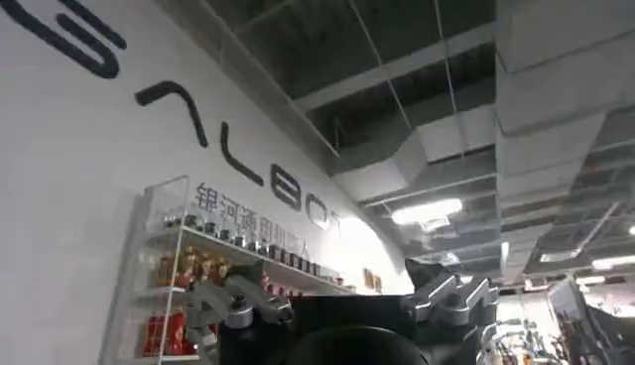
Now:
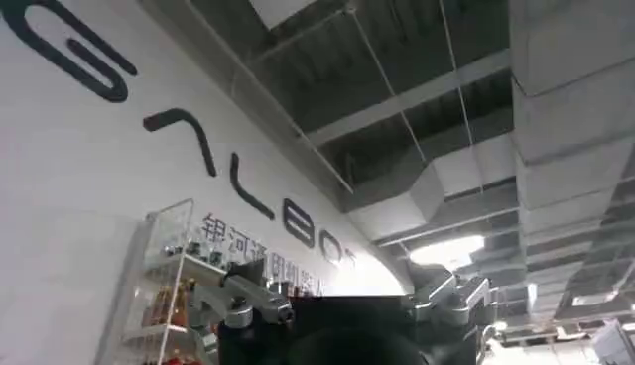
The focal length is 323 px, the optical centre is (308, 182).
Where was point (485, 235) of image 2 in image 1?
[464, 198]
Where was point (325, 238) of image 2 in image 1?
[312, 201]
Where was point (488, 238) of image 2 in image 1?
[466, 201]
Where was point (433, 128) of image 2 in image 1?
[420, 90]
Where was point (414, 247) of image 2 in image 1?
[396, 208]
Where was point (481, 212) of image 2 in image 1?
[461, 177]
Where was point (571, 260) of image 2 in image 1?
[541, 221]
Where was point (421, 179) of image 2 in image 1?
[406, 141]
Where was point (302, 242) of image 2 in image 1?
[289, 206]
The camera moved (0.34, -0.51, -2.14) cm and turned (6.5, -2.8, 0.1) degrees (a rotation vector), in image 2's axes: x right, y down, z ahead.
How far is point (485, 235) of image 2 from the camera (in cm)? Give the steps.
In image 1: (464, 198)
Lens distortion: small
Corrected for the turn = (464, 198) rotated by (-6.5, 2.8, -0.1) degrees = (486, 236)
Shift in x = 486 - 485 = 1 px, too small to triangulate
Depth by eye ≈ 220.3 cm
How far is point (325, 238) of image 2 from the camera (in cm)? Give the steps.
In image 1: (312, 201)
Lens distortion: small
Corrected for the turn = (312, 201) rotated by (-6.5, 2.8, -0.1) degrees = (328, 238)
Shift in x = 328 - 325 = 3 px, too small to triangulate
Depth by eye ≈ 153.1 cm
